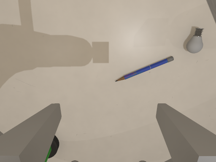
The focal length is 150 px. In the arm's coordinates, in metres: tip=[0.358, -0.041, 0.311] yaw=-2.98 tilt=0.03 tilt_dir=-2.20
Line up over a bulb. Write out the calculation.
Bulb: pixel (195, 41)
Spot straight below the gripper: (106, 59)
Gap right in the image ≈ 0.185 m
Gap up in the image ≈ 0.043 m
Image right, in the arm's axes = (cos(yaw), sin(yaw)) = (cos(-2.98), sin(-2.98)) = (-0.987, -0.161)
Image up, in the arm's axes = (-sin(yaw), cos(yaw)) = (0.161, -0.987)
Move = gap right × image right + gap up × image up = 0.185 × (-0.987, -0.161) + 0.043 × (0.161, -0.987) = (-0.176, -0.072) m
Target = tip + move = (0.358, -0.041) + (-0.176, -0.072) = (0.182, -0.113) m
Length of the move = √((-0.176)² + (-0.072)²) = 0.190 m
Lined up to begin with (within 0.02 m)? 0.190 ≥ 0.02, so no
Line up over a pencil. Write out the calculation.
Pencil: pixel (146, 68)
Spot straight below the gripper: (106, 59)
Gap right in the image ≈ 0.092 m
Gap up in the image ≈ -0.019 m
Image right, in the arm's axes = (cos(yaw), sin(yaw)) = (cos(-2.98), sin(-2.98)) = (-0.987, -0.161)
Image up, in the arm's axes = (-sin(yaw), cos(yaw)) = (0.161, -0.987)
Move = gap right × image right + gap up × image up = 0.092 × (-0.987, -0.161) + (-0.019) × (0.161, -0.987) = (-0.094, 0.004) m
Target = tip + move = (0.358, -0.041) + (-0.094, 0.004) = (0.264, -0.037) m
Length of the move = √((-0.094)² + 0.004²) = 0.094 m
Lined up to begin with (within 0.02 m)? 0.094 ≥ 0.02, so no
